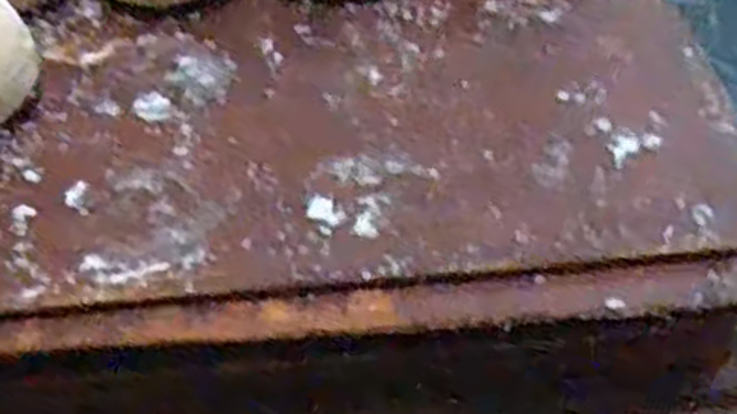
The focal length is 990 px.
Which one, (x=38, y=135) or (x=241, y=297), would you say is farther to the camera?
(x=38, y=135)

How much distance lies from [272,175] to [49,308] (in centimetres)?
10.2

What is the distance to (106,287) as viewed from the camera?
1.159 ft

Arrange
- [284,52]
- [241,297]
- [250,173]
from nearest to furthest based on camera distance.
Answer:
[241,297], [250,173], [284,52]

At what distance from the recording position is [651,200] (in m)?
0.382

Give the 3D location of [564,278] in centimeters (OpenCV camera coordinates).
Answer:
(7.0, 2.6, 35.7)

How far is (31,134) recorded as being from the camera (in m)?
0.414

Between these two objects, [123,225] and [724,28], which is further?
[724,28]

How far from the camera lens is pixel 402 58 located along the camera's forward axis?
0.455 metres

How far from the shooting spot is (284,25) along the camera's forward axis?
471 millimetres

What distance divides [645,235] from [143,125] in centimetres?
21.0

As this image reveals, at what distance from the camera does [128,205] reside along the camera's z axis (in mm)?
383

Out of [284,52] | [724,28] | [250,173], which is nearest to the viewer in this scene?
[250,173]

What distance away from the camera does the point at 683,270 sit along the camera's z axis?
14.22 inches

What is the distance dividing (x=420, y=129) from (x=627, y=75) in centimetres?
10.1

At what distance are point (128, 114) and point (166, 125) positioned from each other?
0.020 meters

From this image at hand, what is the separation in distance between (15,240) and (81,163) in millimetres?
46

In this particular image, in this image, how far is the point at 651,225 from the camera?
1.224 feet

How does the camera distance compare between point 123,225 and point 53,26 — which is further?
point 53,26

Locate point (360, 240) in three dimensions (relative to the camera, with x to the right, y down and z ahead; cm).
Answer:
(-0.3, 1.3, 37.0)

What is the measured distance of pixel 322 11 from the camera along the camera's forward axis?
1.574 ft

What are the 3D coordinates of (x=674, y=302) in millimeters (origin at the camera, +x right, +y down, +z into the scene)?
(109, 34, 355)

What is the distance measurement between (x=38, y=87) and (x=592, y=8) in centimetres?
26.2
